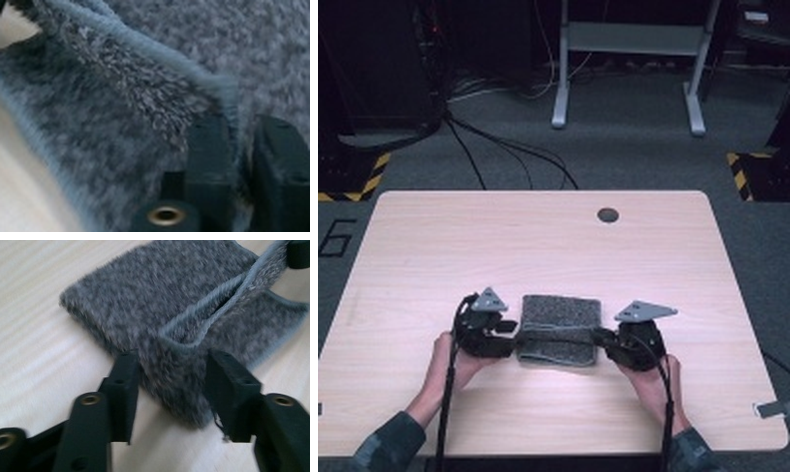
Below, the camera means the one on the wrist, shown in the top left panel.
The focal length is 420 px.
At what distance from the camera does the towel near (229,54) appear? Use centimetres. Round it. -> approx. 16 centimetres
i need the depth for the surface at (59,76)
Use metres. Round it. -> approx. 0.18 metres
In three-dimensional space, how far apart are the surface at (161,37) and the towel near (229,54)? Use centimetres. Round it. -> approx. 3 centimetres
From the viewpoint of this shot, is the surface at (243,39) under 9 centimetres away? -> no
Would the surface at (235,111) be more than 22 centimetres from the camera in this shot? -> no
